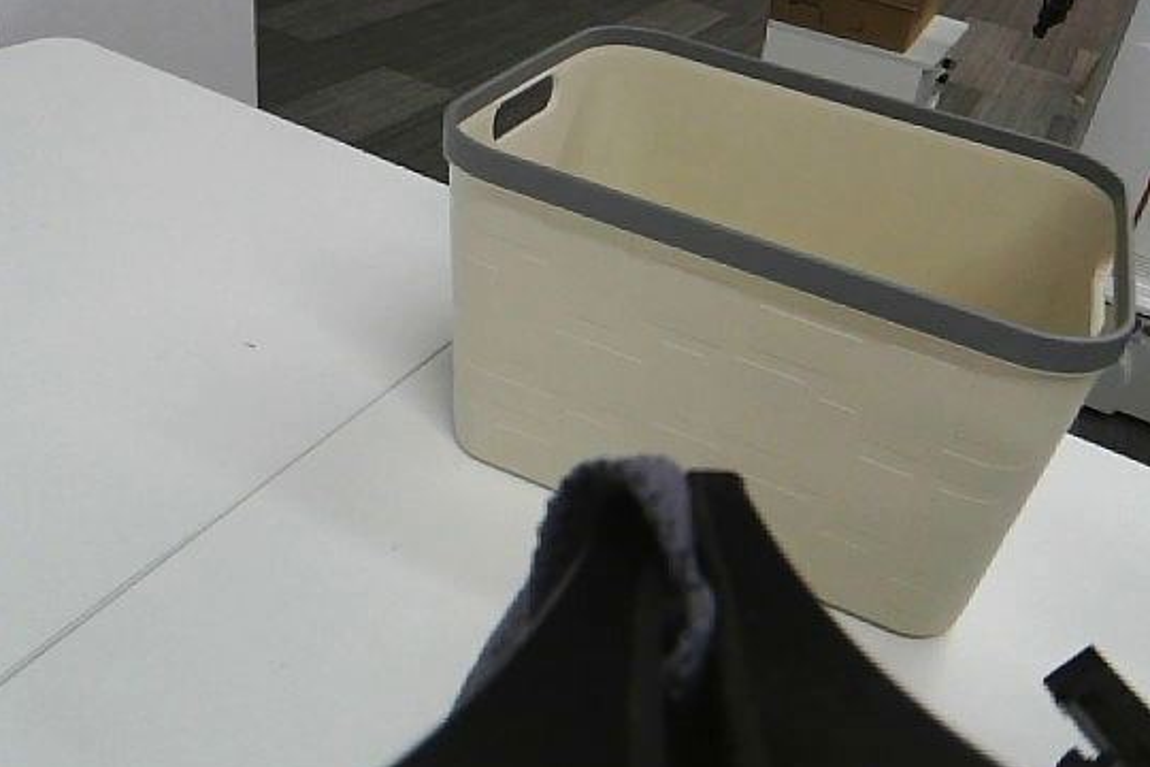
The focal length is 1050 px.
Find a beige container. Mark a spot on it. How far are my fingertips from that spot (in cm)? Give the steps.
Where the fingertips would meet: at (670, 548), depth ≈ 12.1 cm
Beige container: at (729, 260), depth ≈ 48.9 cm
Forward = object depth - fingertip depth = 48.9 - 12.1 = 36.8 cm
Right of the fingertips ≈ 2.7 cm
Down from the fingertips ≈ -3.7 cm
Total distance = √(forward² + right² + down²) = √(36.8² + 2.7² + (-3.7)²) = 37.1 cm
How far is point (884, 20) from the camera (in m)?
1.95
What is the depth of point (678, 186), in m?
0.75
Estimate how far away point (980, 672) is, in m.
0.56
